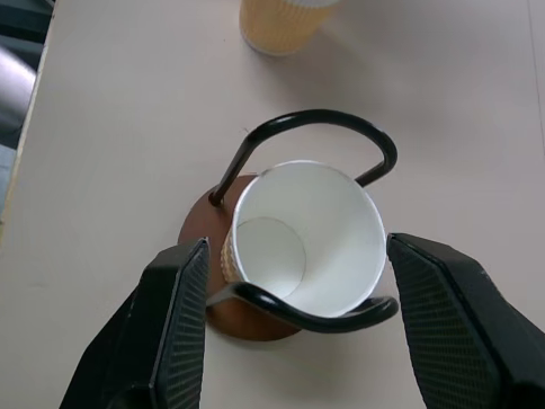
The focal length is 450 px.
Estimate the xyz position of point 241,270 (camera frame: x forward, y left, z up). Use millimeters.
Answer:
(185, 13, -27)

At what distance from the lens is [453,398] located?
0.07 m

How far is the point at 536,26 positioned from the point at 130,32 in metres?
0.37

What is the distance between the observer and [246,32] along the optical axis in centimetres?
31.5

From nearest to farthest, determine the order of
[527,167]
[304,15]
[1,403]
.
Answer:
[1,403] → [304,15] → [527,167]

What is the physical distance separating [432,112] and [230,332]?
0.767 feet

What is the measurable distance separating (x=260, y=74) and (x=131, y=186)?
0.410 ft

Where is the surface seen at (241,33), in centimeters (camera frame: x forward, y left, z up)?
(32.3, 2.3, 12.6)

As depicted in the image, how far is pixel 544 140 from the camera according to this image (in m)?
0.39

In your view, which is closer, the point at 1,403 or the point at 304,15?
the point at 1,403

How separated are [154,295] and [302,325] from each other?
11.3 cm

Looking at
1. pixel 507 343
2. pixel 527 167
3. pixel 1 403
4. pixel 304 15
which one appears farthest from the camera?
pixel 527 167

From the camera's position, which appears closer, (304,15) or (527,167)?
(304,15)

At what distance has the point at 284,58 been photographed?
1.088 ft

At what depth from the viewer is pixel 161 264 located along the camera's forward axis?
8.2 cm

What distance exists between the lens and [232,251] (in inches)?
7.58

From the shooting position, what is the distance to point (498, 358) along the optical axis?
0.07 metres

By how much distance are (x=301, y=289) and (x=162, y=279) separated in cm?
20.6

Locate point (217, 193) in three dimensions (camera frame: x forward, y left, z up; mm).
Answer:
(261, 32, 7)

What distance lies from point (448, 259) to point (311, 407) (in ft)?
0.75

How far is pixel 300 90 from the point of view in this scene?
330 mm

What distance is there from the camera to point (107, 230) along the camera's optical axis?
264mm
